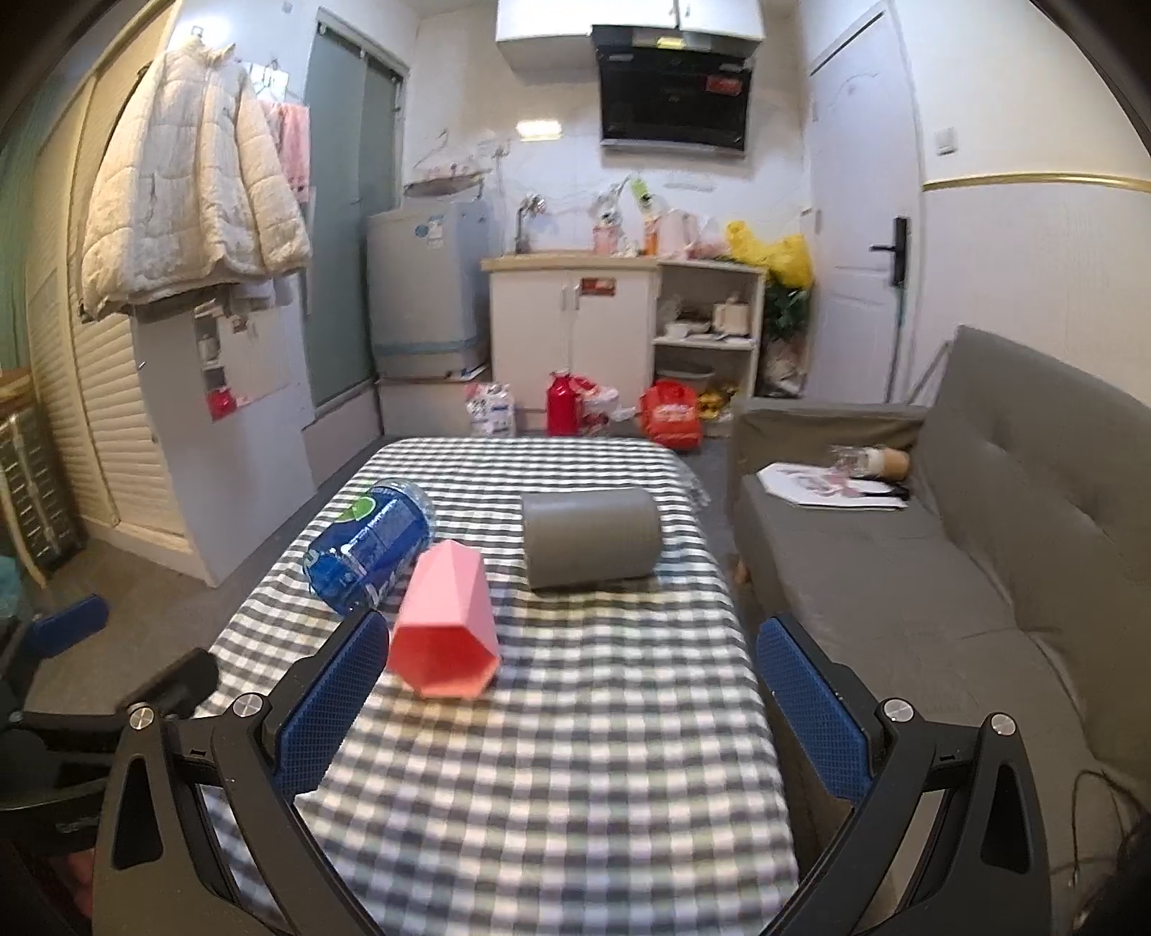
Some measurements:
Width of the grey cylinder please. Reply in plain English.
The real-world width of the grey cylinder is close to 0.065 metres.
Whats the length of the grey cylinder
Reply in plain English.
Lengthwise, the grey cylinder comes in at around 0.096 metres.
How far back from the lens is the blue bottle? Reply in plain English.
The estimated depth of the blue bottle from the camera is 0.267 metres.
